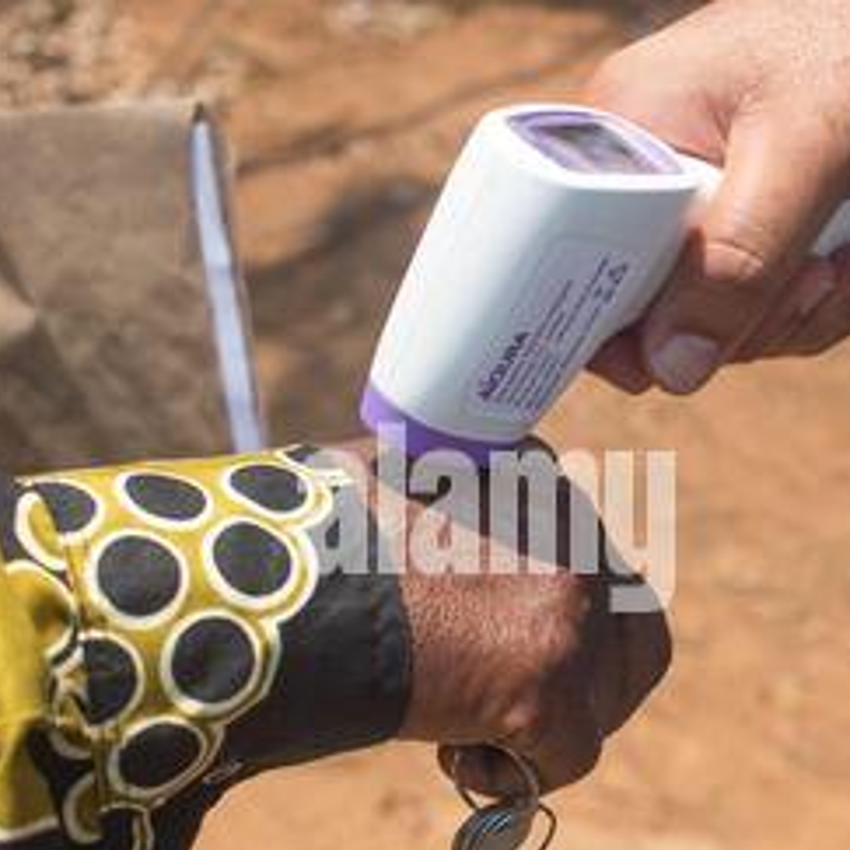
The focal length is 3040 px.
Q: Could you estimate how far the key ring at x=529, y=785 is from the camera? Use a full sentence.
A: The key ring at x=529, y=785 has a depth from the camera of 0.852 meters.
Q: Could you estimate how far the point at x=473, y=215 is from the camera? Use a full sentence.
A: The point at x=473, y=215 has a depth from the camera of 0.815 meters.
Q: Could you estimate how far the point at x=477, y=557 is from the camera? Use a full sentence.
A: The point at x=477, y=557 has a depth from the camera of 0.830 meters.
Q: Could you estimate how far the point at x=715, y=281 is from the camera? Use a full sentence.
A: The point at x=715, y=281 has a depth from the camera of 0.853 meters.
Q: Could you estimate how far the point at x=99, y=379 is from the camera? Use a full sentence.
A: The point at x=99, y=379 has a depth from the camera of 1.043 meters.
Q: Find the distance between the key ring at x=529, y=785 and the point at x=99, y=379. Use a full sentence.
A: distance from the key ring at x=529, y=785 to the point at x=99, y=379 is roughly 0.271 meters
